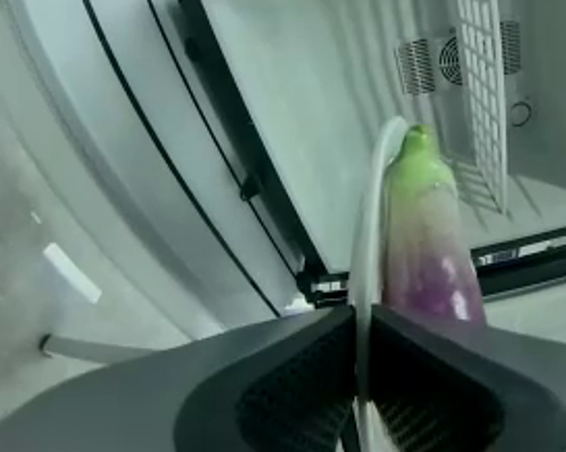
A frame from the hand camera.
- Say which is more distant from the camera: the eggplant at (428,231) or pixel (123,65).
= pixel (123,65)
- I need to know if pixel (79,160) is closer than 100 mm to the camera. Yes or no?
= no
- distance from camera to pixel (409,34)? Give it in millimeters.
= 372
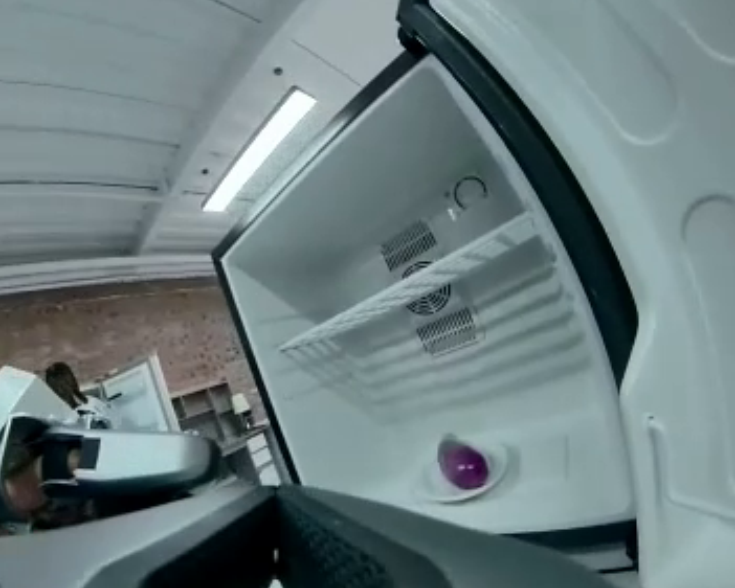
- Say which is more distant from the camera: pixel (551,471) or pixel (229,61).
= pixel (229,61)
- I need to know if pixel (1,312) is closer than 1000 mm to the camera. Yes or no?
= no
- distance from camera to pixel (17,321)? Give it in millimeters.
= 1601
